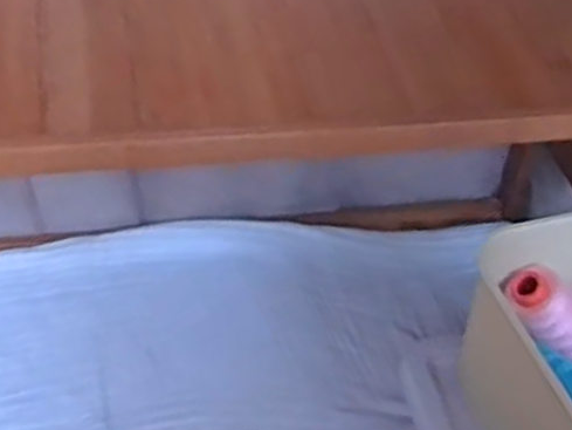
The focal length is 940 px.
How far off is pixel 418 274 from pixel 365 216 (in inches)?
4.35

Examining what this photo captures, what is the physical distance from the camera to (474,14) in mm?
747

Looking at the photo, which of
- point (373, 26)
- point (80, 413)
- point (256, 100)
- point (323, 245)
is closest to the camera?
point (256, 100)

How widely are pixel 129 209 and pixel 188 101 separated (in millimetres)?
409

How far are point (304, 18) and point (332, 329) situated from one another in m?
0.352

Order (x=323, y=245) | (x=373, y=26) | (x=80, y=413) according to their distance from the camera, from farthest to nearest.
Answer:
(x=323, y=245), (x=80, y=413), (x=373, y=26)

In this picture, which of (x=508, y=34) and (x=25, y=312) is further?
(x=25, y=312)

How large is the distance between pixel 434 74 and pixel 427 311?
0.363 m

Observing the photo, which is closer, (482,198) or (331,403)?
(331,403)

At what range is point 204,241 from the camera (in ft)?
3.266

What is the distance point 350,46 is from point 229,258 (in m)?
0.357

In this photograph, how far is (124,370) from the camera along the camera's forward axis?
2.891 ft

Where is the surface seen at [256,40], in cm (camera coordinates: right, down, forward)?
(-2.1, -12.9, 69.0)

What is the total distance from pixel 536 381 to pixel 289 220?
1.600 ft

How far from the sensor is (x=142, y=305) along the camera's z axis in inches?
36.79

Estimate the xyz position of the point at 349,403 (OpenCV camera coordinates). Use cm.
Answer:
(6.0, 17.7, 88.4)

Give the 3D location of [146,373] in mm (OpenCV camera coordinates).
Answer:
(-131, 148, 884)

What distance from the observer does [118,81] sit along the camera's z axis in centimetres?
63.1

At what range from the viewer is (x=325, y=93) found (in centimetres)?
64.7

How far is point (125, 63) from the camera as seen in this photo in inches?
25.32

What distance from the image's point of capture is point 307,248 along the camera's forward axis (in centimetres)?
101.1

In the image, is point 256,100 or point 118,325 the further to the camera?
point 118,325

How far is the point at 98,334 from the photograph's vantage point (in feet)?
2.968
